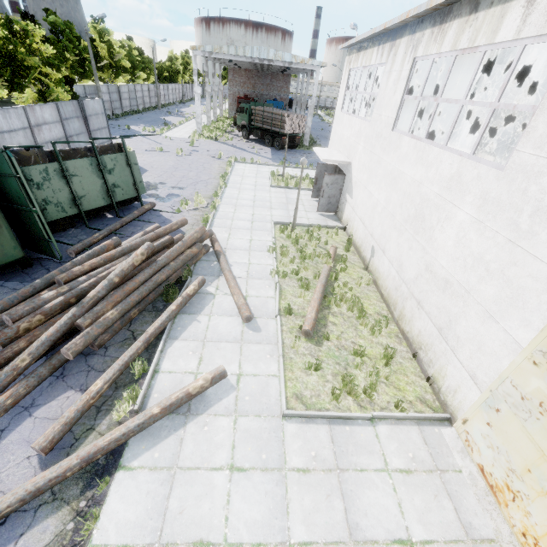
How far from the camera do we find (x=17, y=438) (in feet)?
16.7

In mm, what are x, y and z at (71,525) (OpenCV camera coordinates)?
(-3109, 3872, 4207)

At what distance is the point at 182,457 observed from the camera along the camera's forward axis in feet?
16.7

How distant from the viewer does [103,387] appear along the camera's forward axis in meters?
5.78

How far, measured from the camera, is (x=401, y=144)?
29.8 ft

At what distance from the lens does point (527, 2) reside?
4.96m

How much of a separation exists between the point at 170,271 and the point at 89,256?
96.8 inches

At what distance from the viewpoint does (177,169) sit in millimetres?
20266

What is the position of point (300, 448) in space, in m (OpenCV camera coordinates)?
(0.53, 3.47, 5.43)

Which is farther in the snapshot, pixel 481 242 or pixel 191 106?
pixel 191 106

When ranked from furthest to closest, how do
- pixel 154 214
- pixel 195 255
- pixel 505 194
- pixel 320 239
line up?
pixel 154 214 > pixel 320 239 > pixel 195 255 > pixel 505 194

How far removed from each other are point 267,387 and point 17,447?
4777mm

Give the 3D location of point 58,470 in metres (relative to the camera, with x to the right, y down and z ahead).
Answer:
(-3.54, 3.25, 4.51)

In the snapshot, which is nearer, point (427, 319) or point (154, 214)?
point (427, 319)

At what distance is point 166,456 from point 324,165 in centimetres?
1599

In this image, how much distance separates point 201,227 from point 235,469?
26.2 ft

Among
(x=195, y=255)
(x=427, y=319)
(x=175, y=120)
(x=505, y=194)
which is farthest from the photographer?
(x=175, y=120)

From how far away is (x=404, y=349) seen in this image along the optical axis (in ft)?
25.7

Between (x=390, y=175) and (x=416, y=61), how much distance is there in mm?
3421

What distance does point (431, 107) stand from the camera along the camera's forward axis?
17453 mm

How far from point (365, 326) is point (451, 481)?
393 cm

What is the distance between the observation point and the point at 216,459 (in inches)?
202

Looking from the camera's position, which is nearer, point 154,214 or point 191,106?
point 154,214
